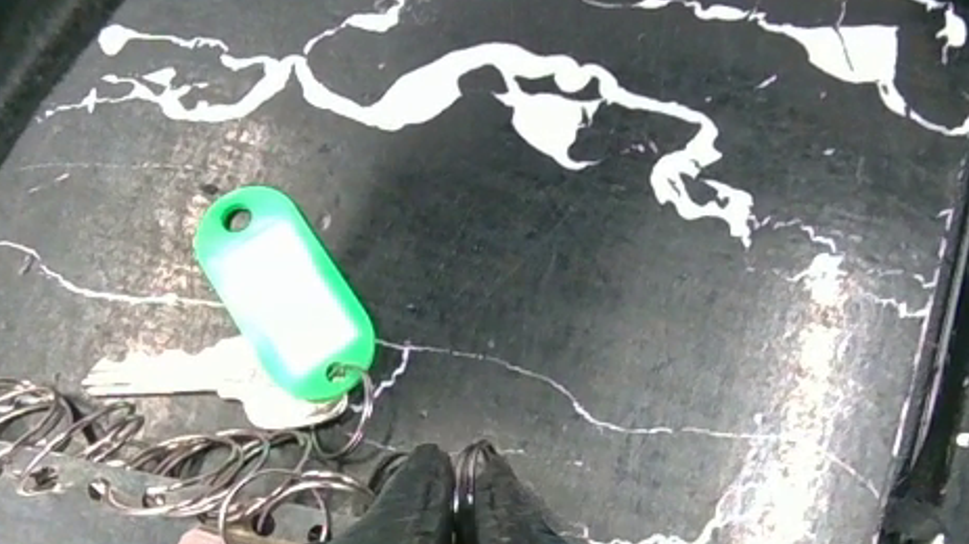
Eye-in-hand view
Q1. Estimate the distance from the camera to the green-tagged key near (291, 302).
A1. 6.8 inches.

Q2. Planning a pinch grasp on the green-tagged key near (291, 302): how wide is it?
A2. 0.9 inches.

